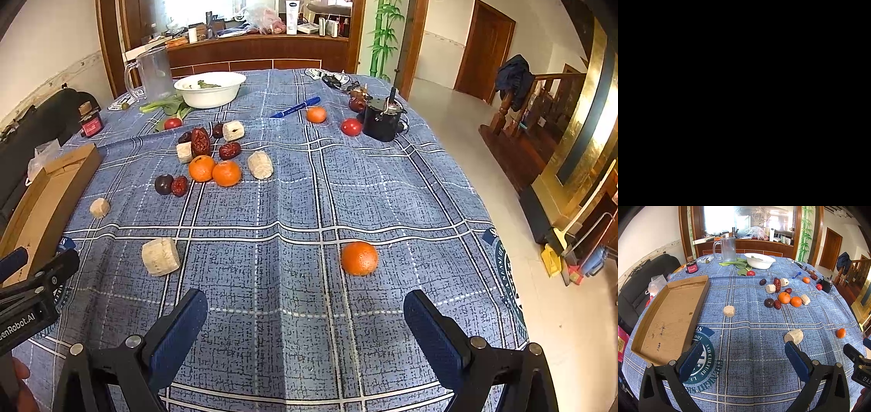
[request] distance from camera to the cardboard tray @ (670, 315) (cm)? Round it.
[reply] Roughly 23 centimetres
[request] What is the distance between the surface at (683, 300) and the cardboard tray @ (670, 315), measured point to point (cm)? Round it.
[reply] Roughly 7 centimetres
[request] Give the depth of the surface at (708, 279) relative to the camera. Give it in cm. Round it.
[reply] Roughly 30 centimetres
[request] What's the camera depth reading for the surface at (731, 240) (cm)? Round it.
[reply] Roughly 38 centimetres
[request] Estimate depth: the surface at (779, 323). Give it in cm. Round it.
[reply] Roughly 22 centimetres
